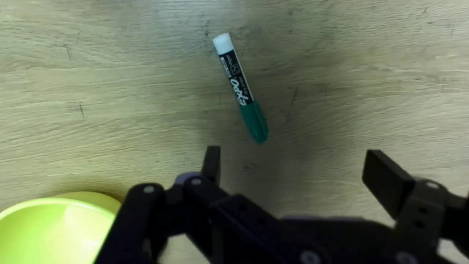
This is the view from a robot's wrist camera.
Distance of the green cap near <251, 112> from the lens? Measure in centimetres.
30.2 cm
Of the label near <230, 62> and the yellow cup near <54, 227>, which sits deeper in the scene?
The yellow cup
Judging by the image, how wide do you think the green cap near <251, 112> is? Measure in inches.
0.9 in
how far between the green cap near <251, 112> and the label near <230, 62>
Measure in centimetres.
6.0 cm
